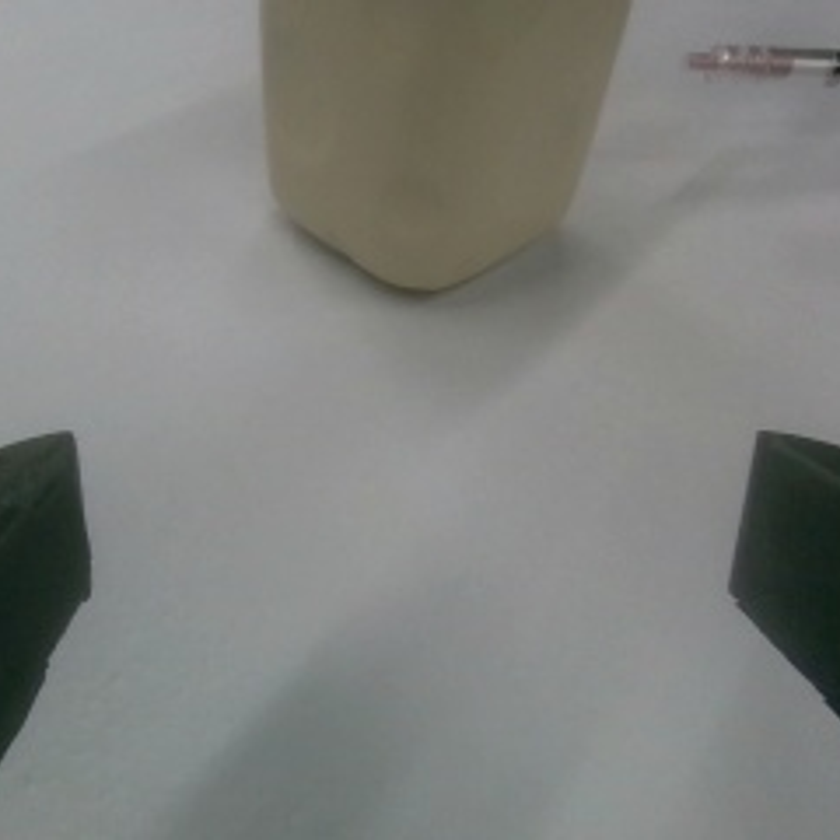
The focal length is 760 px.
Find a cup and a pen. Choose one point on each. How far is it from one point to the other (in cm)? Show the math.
Cup: pixel (439, 124), depth ≈ 18.3 cm
Pen: pixel (817, 68), depth ≈ 26.7 cm
Difference in the image plane ≈ 15.5 cm
Depth difference = 26.7 - 18.3 = 8.4 cm
Distance = √(difference in the image plane² + depth difference²) = √(15.5² + 8.4²) = 17.6 cm
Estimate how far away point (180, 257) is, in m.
0.243
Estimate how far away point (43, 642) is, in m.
0.082
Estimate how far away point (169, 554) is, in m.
0.171
